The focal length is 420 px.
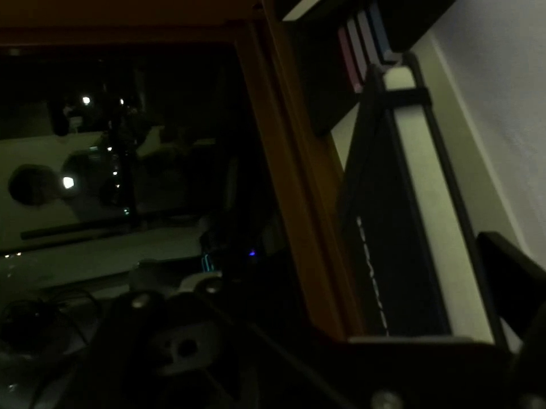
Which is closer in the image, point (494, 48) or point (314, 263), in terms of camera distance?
point (494, 48)

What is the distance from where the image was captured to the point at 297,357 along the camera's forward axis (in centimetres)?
8.2

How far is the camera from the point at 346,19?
11.39 inches

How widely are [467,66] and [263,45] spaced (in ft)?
0.837

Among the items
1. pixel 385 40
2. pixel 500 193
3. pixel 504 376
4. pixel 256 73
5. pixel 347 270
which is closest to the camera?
pixel 504 376

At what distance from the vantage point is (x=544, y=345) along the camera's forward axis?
0.278 feet

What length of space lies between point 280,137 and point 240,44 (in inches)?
4.56

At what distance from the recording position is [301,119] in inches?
14.94

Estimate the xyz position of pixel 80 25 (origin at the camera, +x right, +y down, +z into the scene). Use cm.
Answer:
(-17.8, -16.6, 39.4)

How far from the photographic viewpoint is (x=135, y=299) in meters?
0.107

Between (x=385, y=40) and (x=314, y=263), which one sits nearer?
(x=385, y=40)

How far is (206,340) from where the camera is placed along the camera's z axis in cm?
11.4

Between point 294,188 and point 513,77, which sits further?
point 294,188

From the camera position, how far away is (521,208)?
8.40 inches

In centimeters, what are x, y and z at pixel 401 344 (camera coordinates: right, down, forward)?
(3.0, 3.2, 9.5)

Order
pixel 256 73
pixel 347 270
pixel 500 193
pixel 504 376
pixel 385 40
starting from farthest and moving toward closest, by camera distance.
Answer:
pixel 256 73, pixel 347 270, pixel 385 40, pixel 500 193, pixel 504 376

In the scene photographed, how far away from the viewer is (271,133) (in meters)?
0.415

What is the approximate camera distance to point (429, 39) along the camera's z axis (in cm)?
23.4

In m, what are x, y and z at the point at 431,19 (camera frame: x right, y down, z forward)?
(0.086, -0.101, 0.225)

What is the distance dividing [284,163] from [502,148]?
21.5 centimetres

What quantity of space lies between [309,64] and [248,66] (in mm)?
104

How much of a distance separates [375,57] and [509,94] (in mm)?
83

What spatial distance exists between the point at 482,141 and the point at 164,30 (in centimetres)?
33.2
